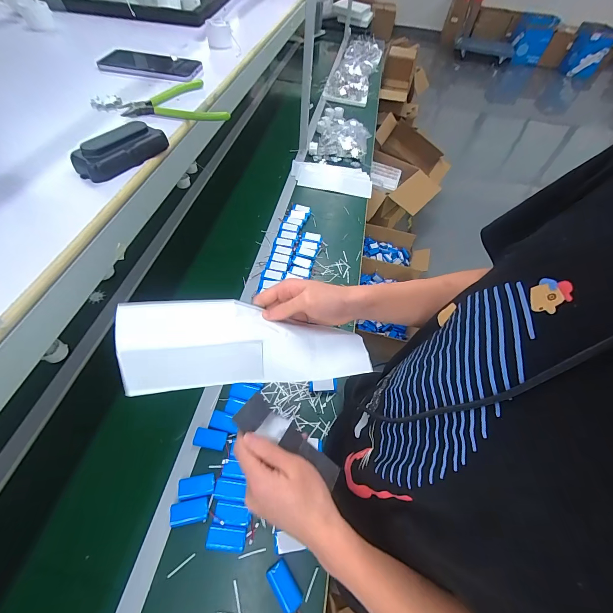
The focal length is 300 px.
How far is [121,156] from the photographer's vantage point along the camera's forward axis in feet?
1.12

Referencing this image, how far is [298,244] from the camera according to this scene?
968 mm

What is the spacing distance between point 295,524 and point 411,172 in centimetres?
219.9

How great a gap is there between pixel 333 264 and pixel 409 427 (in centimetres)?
69.8

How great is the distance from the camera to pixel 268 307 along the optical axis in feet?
1.28

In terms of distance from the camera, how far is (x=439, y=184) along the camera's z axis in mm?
1893

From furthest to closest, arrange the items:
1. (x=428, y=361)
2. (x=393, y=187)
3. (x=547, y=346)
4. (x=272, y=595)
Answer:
1. (x=393, y=187)
2. (x=272, y=595)
3. (x=428, y=361)
4. (x=547, y=346)

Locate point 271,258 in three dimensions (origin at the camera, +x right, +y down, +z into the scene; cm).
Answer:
(-10.8, -14.8, 92.7)

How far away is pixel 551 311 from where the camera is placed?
0.21 metres

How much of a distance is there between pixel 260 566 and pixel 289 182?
113.7 centimetres

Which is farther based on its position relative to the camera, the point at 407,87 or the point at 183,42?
the point at 407,87

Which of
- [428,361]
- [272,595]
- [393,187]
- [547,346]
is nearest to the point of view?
[547,346]

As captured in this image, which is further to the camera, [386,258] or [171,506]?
[386,258]

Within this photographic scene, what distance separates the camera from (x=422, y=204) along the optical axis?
1.92 meters

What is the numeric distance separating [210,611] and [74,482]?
458 millimetres

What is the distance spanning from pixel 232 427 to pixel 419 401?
0.47 m

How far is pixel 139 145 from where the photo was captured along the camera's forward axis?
0.35 m

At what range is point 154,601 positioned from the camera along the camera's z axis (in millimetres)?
493

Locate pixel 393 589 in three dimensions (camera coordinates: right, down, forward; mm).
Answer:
(82, 266, 280)

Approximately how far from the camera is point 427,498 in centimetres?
25.7

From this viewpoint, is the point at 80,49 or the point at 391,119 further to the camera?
the point at 391,119

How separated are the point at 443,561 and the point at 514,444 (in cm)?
13.2

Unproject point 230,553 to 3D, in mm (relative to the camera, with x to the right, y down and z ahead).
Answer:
(-136, 443, 533)
